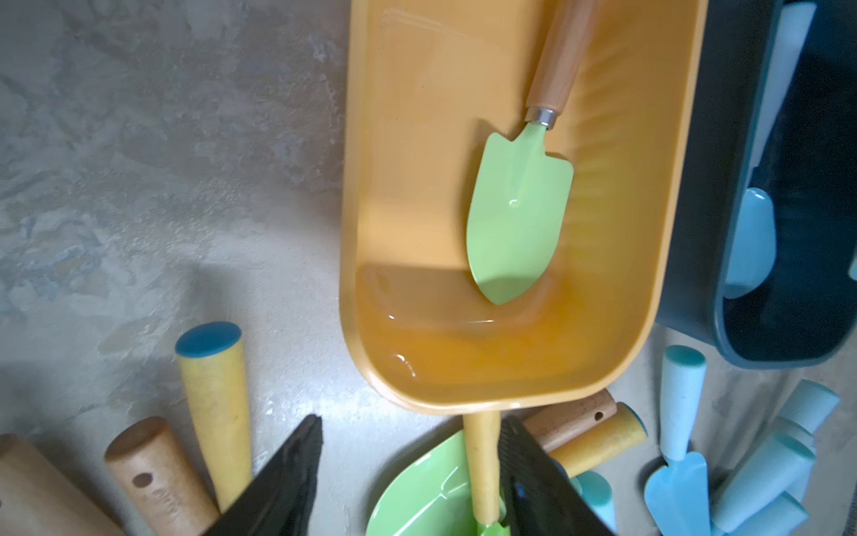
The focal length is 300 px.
- Taking x as the pixel column, increasing rightward, which object would argmin over x return: the ungripped wooden-handled green shovel at (522, 188) or the wooden handle at (147, 462)?
- the wooden handle
- Counting pixel rows from the top of the image, which of the ungripped wooden-handled green shovel at (522, 188) or the wooden handle at (147, 462) has the lower row index?
- the ungripped wooden-handled green shovel
- Suppose a straight sweep across the picture passes the ungripped wooden-handled green shovel at (522, 188) and then the wooden handle at (147, 462). Does it end on the right or left side?
- left
